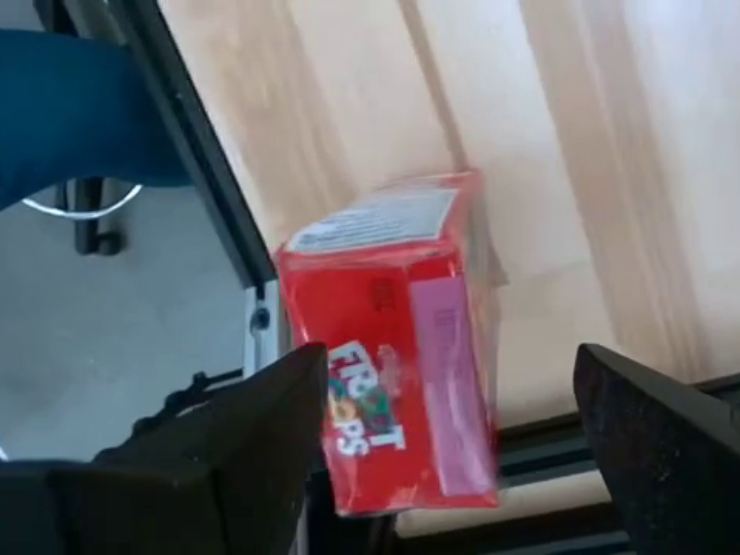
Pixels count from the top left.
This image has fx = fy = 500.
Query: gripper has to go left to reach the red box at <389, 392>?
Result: yes
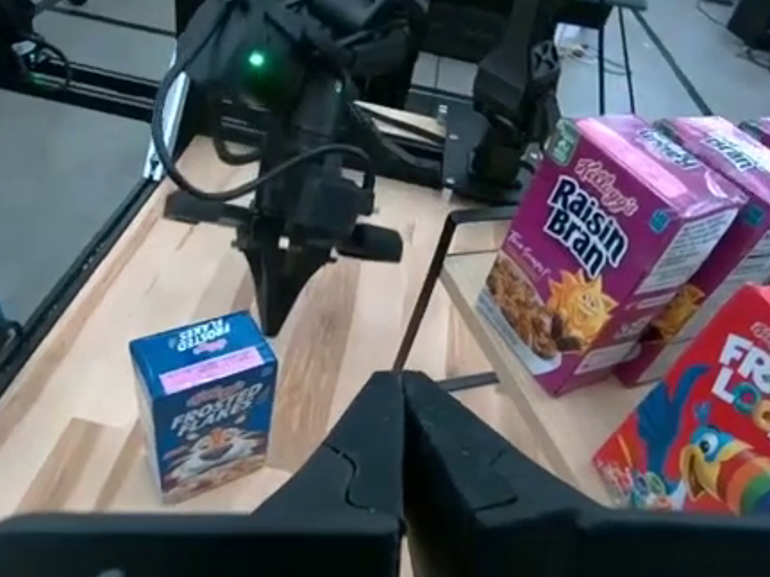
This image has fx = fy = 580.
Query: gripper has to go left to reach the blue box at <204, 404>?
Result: yes
